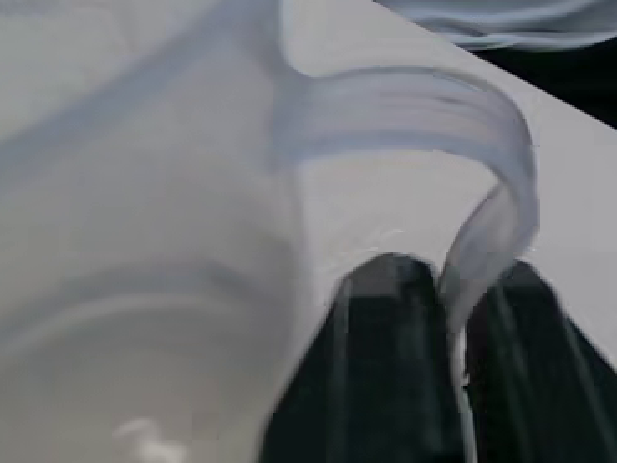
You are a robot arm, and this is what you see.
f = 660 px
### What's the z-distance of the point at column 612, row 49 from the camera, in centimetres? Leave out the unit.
57.5

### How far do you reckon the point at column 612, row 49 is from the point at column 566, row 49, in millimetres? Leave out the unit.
49

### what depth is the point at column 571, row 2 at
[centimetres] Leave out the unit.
54.4

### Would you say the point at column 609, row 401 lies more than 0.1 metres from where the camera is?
No.

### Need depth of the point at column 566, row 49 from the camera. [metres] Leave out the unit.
0.569

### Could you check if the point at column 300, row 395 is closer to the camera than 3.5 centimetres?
No.

